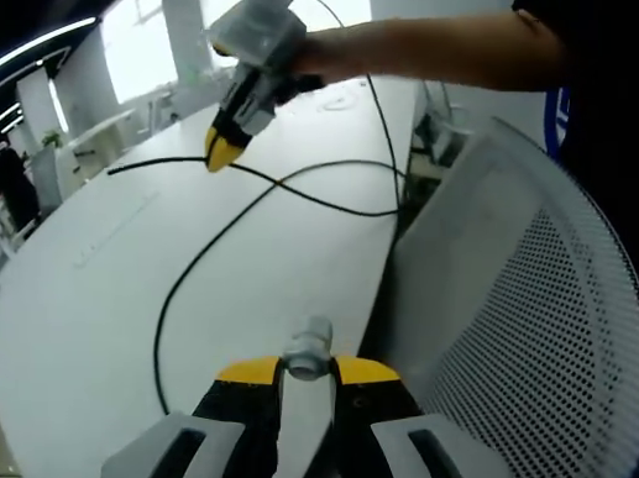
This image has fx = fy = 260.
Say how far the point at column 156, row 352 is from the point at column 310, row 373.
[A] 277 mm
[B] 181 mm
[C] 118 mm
A
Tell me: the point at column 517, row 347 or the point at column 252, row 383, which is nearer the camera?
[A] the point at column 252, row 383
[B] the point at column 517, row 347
A
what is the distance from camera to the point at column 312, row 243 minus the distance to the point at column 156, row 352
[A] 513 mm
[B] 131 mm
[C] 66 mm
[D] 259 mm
B
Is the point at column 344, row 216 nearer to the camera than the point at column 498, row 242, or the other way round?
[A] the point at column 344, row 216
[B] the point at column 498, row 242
B
